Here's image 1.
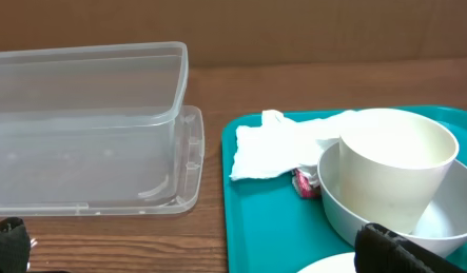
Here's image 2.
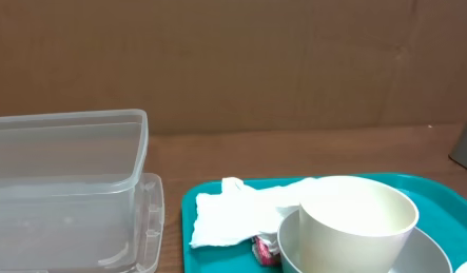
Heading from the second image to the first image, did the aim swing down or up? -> down
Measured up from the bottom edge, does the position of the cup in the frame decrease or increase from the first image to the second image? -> decrease
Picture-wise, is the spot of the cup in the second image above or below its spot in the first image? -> below
